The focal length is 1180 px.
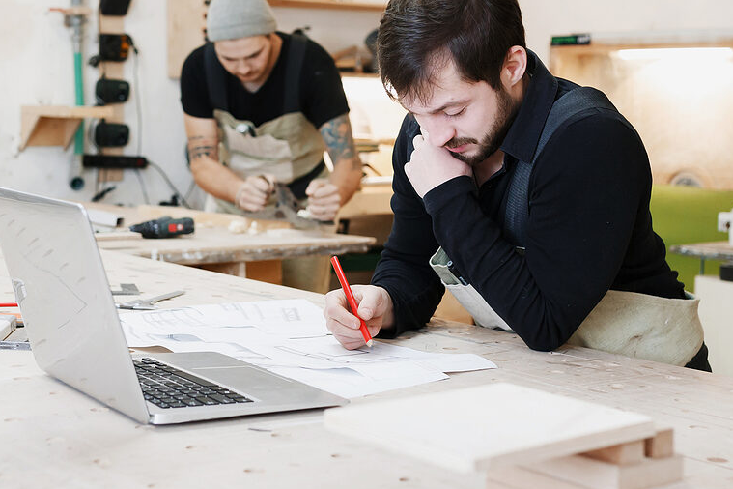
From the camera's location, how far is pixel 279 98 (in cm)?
400

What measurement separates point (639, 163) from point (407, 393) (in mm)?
520

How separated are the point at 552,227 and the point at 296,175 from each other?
2.53 meters

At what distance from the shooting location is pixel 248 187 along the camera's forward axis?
3699 millimetres

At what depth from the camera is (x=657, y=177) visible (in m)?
5.51

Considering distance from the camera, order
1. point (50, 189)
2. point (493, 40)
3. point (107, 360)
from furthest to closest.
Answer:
point (50, 189) → point (493, 40) → point (107, 360)

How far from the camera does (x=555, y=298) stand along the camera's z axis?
65.7 inches

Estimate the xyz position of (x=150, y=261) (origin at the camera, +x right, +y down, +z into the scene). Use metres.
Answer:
(-0.49, 0.04, 2.64)

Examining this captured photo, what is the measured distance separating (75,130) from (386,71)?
3958mm

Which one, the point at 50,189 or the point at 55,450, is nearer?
the point at 55,450

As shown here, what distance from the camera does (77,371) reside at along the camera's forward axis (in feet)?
4.51

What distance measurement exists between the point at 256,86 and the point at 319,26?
2087 millimetres

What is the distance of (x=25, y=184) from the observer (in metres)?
5.32

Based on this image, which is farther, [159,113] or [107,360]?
[159,113]

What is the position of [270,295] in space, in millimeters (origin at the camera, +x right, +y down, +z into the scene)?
(-178, 94, 2183)

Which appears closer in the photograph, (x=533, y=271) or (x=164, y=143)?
(x=533, y=271)

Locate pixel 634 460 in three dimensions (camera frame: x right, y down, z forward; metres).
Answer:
(0.21, 0.17, 0.96)

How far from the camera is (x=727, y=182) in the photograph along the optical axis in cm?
521

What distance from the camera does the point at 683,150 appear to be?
17.6ft

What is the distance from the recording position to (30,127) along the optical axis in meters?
5.17

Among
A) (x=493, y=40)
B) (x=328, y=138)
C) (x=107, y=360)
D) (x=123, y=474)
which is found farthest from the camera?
(x=328, y=138)

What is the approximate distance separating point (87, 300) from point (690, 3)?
490cm

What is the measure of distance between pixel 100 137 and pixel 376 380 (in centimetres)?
412
